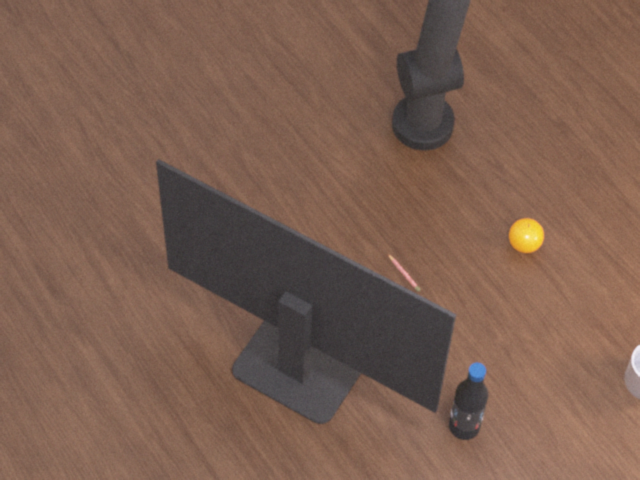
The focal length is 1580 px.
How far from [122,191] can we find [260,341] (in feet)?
1.497

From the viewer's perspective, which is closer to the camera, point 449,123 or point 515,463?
point 515,463

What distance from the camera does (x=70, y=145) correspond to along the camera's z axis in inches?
130.76

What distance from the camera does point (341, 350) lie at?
289.1cm

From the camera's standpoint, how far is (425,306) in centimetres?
259.6

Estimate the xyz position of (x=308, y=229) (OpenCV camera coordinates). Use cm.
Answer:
(-2.3, -2.1, 322.5)

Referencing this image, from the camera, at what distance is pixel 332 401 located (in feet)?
9.883

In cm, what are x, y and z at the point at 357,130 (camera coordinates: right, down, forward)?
(7.9, -23.2, 335.8)

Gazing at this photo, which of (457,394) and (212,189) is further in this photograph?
(457,394)

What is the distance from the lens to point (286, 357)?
9.770ft

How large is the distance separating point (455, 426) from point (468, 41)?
3.124 feet

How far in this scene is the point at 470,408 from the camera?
287.1cm

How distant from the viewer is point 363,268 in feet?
8.589

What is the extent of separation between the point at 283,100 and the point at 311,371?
657mm

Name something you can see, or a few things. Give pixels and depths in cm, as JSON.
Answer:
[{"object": "monitor", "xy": [306, 302], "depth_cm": 281.5}]

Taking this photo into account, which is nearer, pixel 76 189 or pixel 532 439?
pixel 532 439

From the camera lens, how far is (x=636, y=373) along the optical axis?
9.796 feet

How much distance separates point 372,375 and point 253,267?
302 mm
